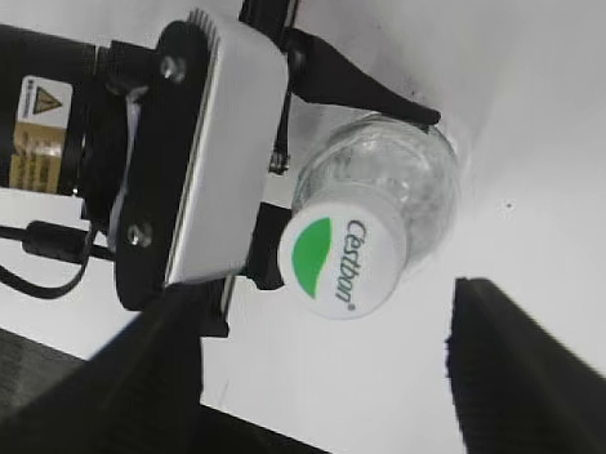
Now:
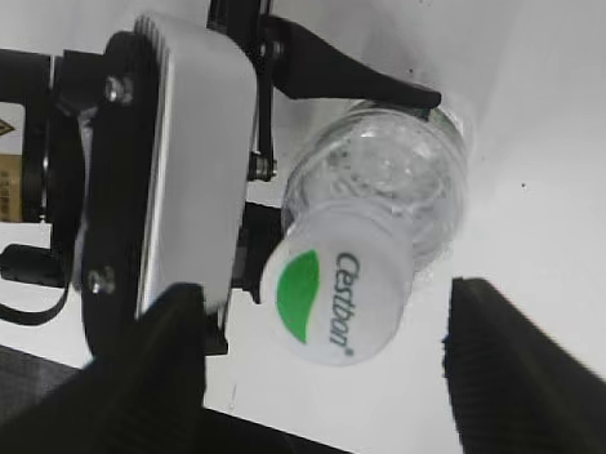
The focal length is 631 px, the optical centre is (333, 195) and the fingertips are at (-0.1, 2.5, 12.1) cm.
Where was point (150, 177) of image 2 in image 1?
[190, 152]
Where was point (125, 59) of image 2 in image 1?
[180, 44]
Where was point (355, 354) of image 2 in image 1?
[356, 309]
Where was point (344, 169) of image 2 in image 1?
[350, 168]
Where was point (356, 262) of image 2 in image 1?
[364, 229]
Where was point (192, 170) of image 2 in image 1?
[227, 147]
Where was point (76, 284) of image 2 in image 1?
[109, 243]
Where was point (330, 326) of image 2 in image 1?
[337, 284]
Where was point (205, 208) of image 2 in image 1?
[235, 183]
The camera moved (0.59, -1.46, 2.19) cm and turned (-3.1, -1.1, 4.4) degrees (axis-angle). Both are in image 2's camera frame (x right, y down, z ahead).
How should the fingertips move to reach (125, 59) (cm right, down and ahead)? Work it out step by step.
In image 1: (180, 44)
Lens distortion: small
Corrected for the turn = (180, 44) rotated by (3.1, 1.1, -4.4) degrees = (178, 20)
Shift in x = 178 - 125 = 53 px
Pixels from centre = 178 - 333 = -155 px
Depth = (focal length * move right - pixels from centre * move ahead) / shift = (631 * 0.59 - (-155) * 2.19) / 53 = (372.29 - (-339.45)) / 53 = 711.74 / 53 = 13.4 cm
Right of the camera = (x - centre x) * depth / focal length = (125 - 333) * 13.4 / 631 = -4.4 cm
Down from the camera = (y - centre y) * depth / focal length = (59 - 195) * 13.4 / 631 = -2.9 cm
From the fingertips = (right, down, depth) - fingertips = (-4.4, -2.9, 13.4) - (-0.1, 2.5, 12.1) = (-4.3, -5.4, 1.3) cm
Between the fingers? no
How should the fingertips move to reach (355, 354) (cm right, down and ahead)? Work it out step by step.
In image 1: (356, 309)
Lens distortion: small
Corrected for the turn = (356, 309) rotated by (3.1, 1.1, -4.4) degrees = (375, 272)
Shift in y = 272 - 354 = -82 px
Pixels from centre = 272 - 195 = 77 px
Depth = (focal length * move down - pixels from centre * move ahead) / shift = (631 * (-1.46) - 77 * 2.19) / (-82) = (-921.26 - 168.63) / (-82) = -1089.89 / (-82) = 13.3 cm
Right of the camera = (x - centre x) * depth / focal length = (355 - 333) * 13.3 / 631 = 0.5 cm
Down from the camera = (y - centre y) * depth / focal length = (354 - 195) * 13.3 / 631 = 3.4 cm
From the fingertips = (right, down, depth) - fingertips = (0.5, 3.4, 13.3) - (-0.1, 2.5, 12.1) = (0.6, 0.9, 1.2) cm
Between the fingers? maybe
